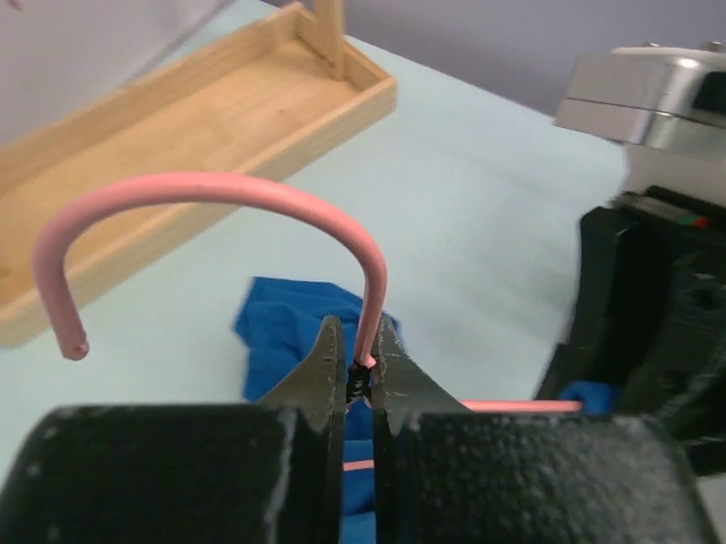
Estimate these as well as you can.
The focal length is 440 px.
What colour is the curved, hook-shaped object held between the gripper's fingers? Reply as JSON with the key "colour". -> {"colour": "pink"}
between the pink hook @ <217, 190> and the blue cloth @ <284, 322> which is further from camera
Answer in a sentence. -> Between the pink hook @ <217, 190> and the blue cloth @ <284, 322>, the more distant from the lens is the blue cloth.
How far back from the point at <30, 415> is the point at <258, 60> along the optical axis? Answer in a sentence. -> The additional distance from the camera to the point at <258, 60>, beyond the point at <30, 415>, is 22.8 cm.
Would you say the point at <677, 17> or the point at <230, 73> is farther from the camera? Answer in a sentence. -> When the point at <677, 17> and the point at <230, 73> are compared by camera distance, the farther is the point at <230, 73>.
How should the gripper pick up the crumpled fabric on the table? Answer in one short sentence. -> Pinch a raised fold gently and lift it slowly so the fabric doesn't slip or snag.
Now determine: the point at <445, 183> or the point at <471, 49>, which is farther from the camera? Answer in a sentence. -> Of the two, the point at <445, 183> and the point at <471, 49>, the farther is the point at <471, 49>.
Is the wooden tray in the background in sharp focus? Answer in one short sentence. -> No, the wooden tray looks soft and blurry.
